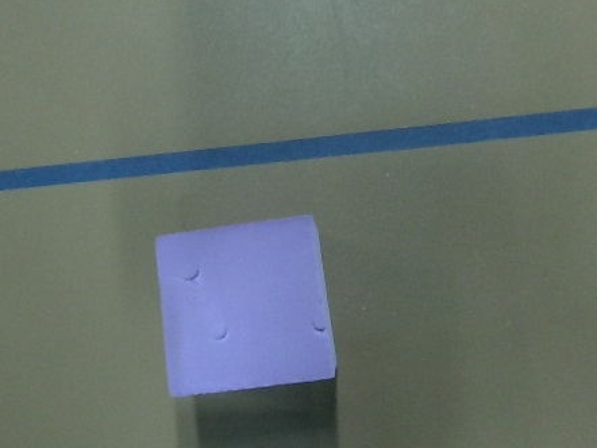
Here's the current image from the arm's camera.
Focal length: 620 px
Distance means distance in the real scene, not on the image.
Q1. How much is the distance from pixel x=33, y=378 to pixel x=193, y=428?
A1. About 8.1 centimeters apart.

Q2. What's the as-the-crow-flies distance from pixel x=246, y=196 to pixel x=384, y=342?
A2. Roughly 9.2 centimeters.

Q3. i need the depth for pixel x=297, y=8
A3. 30.4 centimeters from the camera.

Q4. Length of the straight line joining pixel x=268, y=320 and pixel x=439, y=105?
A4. They're about 13.6 centimeters apart.

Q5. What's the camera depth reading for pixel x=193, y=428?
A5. Its depth is about 28.3 centimeters.

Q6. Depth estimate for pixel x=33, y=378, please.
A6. 29.0 centimeters from the camera.

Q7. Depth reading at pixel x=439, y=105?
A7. The camera is 29.3 centimeters from pixel x=439, y=105.

